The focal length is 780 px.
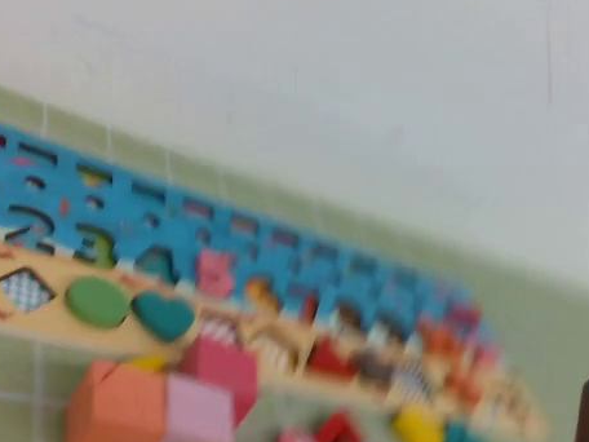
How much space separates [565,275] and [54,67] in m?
0.557

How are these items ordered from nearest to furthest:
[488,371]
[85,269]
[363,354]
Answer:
[85,269] < [363,354] < [488,371]

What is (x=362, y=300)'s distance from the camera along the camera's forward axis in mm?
607

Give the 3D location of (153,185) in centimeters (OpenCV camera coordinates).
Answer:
(-9.9, -2.5, 56.2)

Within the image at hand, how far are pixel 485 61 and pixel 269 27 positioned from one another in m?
0.188

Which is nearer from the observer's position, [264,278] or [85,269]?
[85,269]

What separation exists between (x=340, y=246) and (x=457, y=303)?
5.26 inches

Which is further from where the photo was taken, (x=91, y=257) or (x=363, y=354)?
(x=363, y=354)

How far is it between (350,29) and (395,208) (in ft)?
0.625

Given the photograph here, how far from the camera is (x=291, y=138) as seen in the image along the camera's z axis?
26.02 inches

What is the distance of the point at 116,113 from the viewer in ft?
2.016

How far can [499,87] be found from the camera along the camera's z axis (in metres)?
0.673

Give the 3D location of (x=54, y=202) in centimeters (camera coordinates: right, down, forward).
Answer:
(-14.4, -1.1, 48.6)

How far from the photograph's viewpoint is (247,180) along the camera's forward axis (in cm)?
66.2

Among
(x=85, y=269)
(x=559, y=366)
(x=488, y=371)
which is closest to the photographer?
(x=85, y=269)

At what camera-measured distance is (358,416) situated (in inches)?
19.30

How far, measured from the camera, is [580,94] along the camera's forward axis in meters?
0.697

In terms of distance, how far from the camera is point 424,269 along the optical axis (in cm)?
73.1

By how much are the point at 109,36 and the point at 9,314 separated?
0.822 ft

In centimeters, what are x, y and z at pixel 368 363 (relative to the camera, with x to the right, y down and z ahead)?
(5.1, 9.8, 53.2)

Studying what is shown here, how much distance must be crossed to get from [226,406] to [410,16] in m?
0.362

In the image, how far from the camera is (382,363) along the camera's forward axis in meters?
0.543

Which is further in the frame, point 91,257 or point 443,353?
point 443,353
